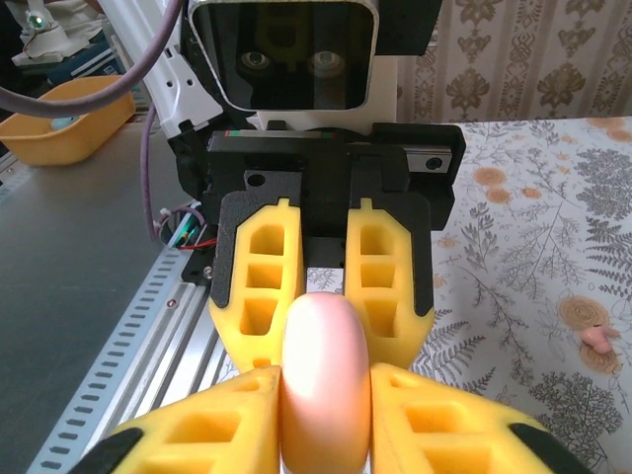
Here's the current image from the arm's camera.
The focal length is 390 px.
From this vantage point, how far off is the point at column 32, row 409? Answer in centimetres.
35 centimetres
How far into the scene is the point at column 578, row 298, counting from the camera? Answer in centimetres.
35 centimetres
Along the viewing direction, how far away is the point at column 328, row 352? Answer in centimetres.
8 centimetres
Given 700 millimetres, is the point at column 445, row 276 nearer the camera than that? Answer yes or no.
Yes
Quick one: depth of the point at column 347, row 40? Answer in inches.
4 inches
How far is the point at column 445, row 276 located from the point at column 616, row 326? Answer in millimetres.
147 millimetres
